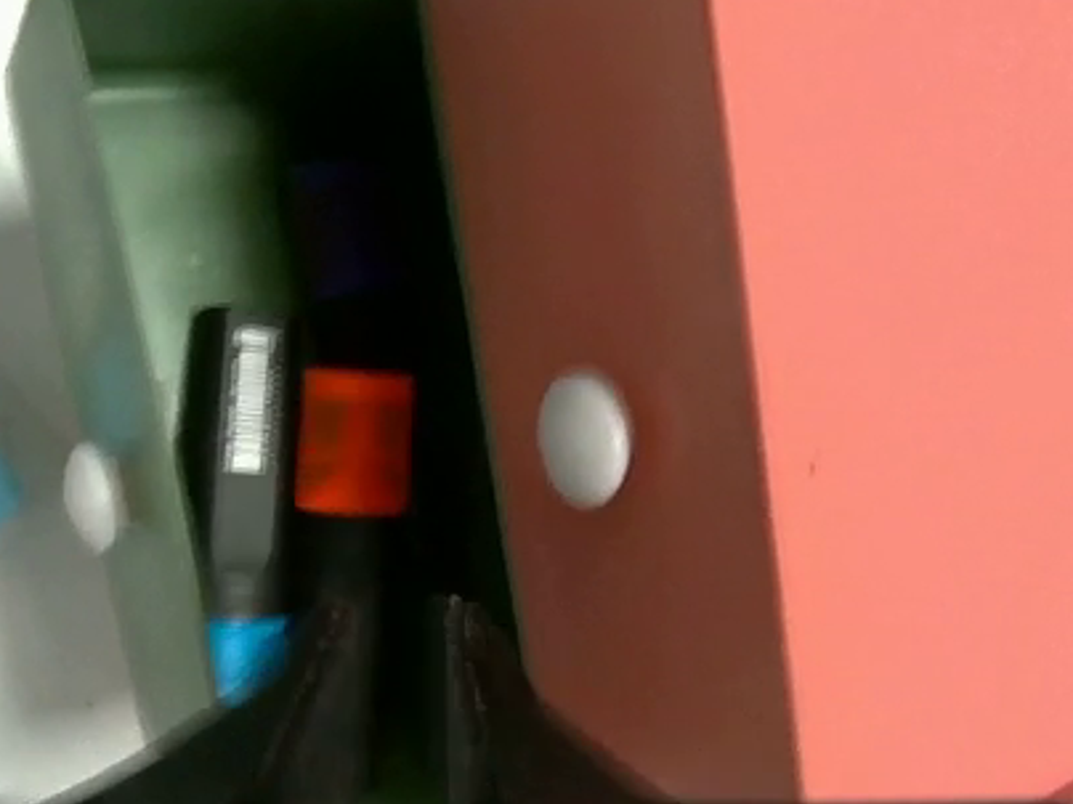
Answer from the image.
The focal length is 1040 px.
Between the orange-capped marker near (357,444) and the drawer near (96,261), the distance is 7.6 cm.
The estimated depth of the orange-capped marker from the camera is 24.2 cm.
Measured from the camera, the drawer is 18.6 cm away.
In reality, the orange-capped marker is 2.6 cm wide.
